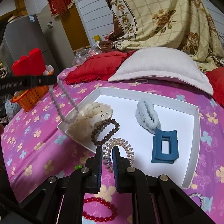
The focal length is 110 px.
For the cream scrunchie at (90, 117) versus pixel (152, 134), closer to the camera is pixel (152, 134).
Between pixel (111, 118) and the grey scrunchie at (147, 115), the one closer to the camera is the grey scrunchie at (147, 115).
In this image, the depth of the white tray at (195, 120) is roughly 21 cm.
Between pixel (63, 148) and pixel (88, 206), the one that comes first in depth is pixel (88, 206).
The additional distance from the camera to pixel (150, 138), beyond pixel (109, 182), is 5 cm.
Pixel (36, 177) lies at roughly 19 cm from the camera.
